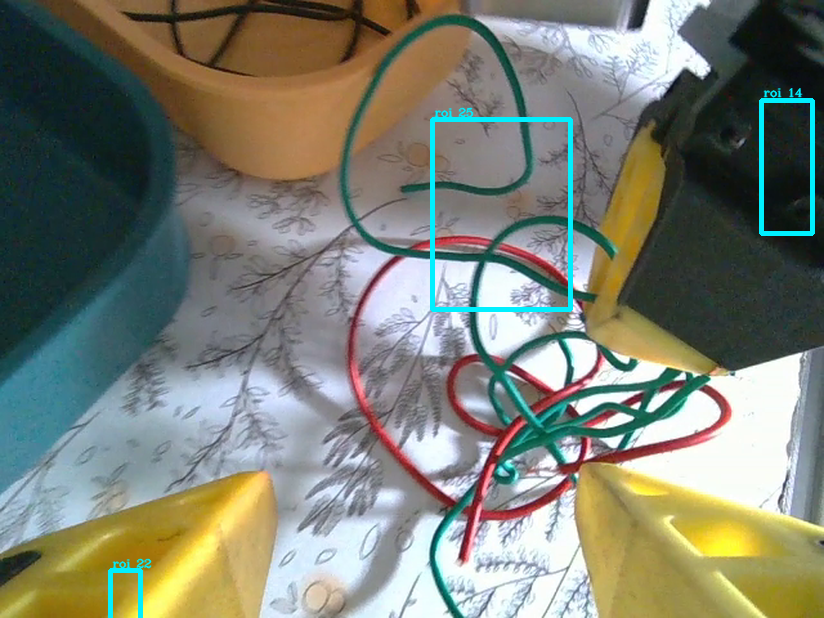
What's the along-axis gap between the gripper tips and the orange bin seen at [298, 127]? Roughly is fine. Approx. 106 mm
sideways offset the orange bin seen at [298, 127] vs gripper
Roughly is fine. Left 42 mm
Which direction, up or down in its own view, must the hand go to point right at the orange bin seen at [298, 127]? Up
